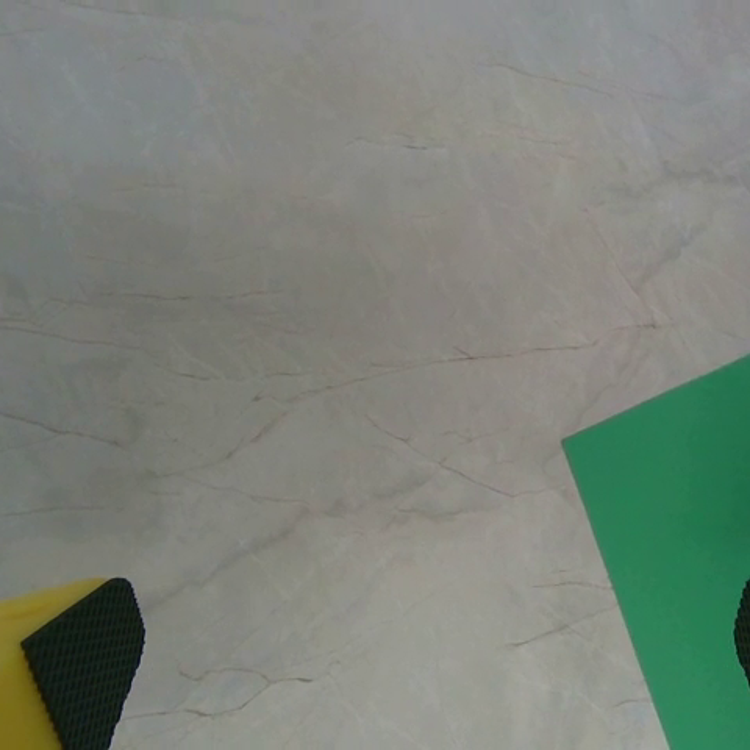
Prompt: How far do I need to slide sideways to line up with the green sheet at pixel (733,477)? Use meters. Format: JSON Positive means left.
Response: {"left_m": -0.136}

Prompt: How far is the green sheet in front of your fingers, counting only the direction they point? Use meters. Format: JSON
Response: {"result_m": 0.159}

